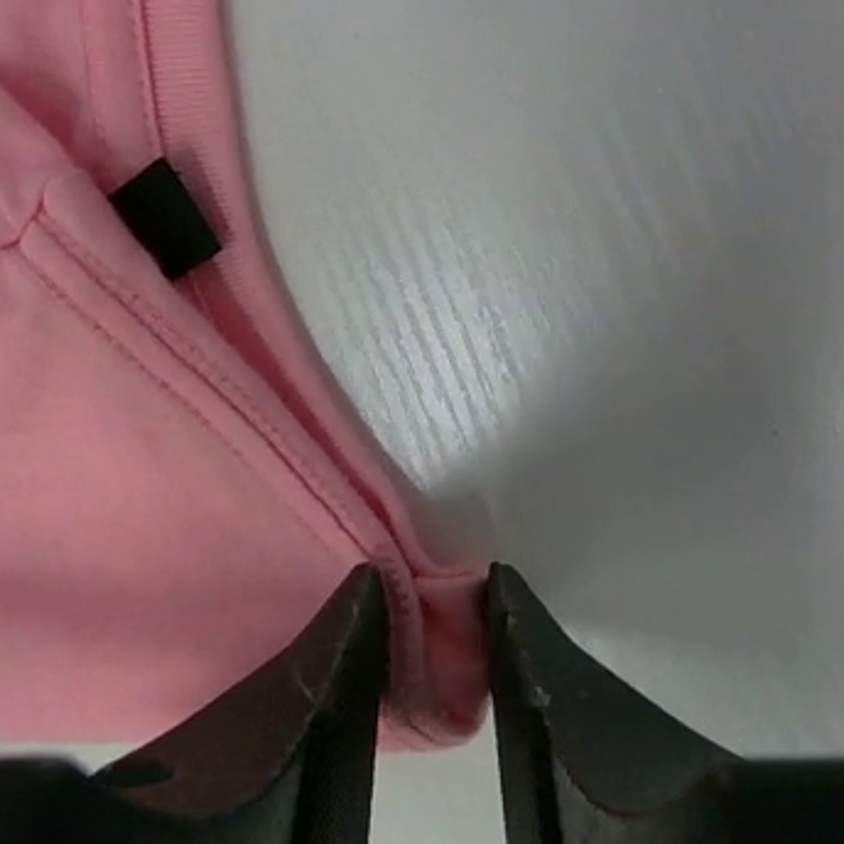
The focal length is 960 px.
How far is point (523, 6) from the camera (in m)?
0.123
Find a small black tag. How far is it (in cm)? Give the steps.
Position in the image: (158, 207)
Edges: (135, 177), (195, 266)
Span in the image = sqrt((195 - 135)**2 + (266 - 177)**2) = 107 px
True span ~ 1.6 cm
Distance from the camera = focal length * true span / span in the image = 960 * 1.6 / 107 = 14.4 cm
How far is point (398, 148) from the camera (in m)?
0.134
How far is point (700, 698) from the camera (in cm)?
14.6
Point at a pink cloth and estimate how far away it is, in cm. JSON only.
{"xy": [3, 487], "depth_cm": 16.8}
